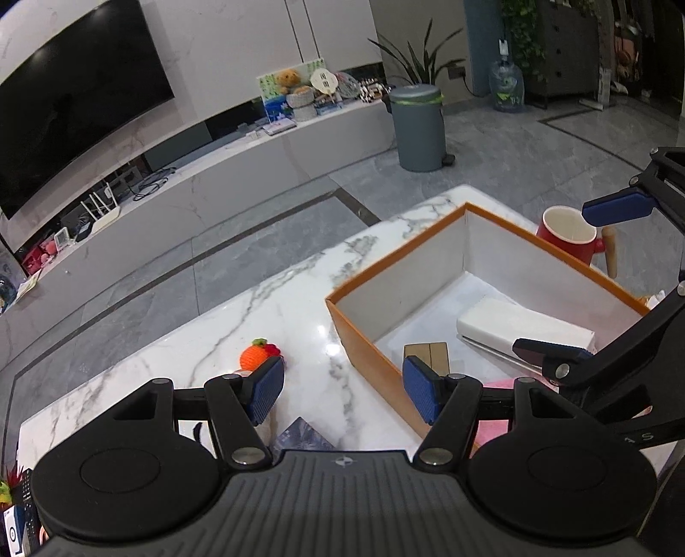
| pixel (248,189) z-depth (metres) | 1.49 |
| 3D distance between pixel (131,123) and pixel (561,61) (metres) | 3.06 |
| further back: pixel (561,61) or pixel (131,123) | pixel (561,61) |
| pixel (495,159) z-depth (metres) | 1.44 |
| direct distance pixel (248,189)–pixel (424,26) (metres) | 1.54 |
